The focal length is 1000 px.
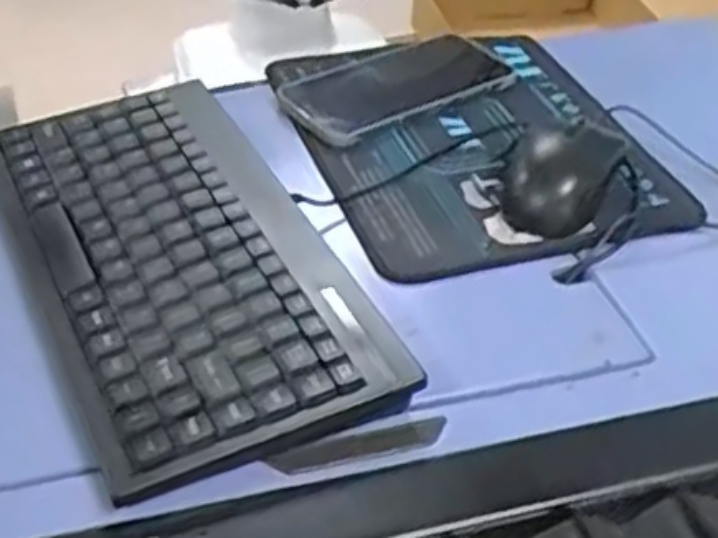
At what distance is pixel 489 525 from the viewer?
1.397ft

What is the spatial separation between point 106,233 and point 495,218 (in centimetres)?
22.4

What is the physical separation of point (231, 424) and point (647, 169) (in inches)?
12.80

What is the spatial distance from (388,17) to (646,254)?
2.389ft

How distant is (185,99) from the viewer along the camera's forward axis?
623 millimetres

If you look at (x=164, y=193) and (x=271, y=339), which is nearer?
(x=271, y=339)

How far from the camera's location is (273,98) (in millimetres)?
687

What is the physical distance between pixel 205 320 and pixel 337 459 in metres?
0.091

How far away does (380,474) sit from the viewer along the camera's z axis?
0.439m

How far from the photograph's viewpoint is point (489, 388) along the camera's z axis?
1.584 feet

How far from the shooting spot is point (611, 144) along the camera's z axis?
0.607 meters

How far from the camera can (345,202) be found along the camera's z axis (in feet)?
1.912

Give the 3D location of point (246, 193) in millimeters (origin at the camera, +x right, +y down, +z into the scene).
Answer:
(-61, -41, 539)

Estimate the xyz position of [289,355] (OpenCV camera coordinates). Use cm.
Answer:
(-3.2, 4.0, 45.4)

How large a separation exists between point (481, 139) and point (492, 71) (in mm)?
73

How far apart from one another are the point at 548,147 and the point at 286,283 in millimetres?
201

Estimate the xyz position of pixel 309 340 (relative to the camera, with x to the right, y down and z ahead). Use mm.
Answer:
(-23, 33, 460)

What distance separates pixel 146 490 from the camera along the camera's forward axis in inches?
16.17

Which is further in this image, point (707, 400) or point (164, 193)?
point (164, 193)

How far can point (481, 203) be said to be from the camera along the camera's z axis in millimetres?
595

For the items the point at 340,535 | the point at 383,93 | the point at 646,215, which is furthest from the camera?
the point at 383,93

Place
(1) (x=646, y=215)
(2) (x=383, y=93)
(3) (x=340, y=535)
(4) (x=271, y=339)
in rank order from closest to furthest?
(3) (x=340, y=535) < (4) (x=271, y=339) < (1) (x=646, y=215) < (2) (x=383, y=93)

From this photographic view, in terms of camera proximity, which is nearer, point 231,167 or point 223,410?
point 223,410
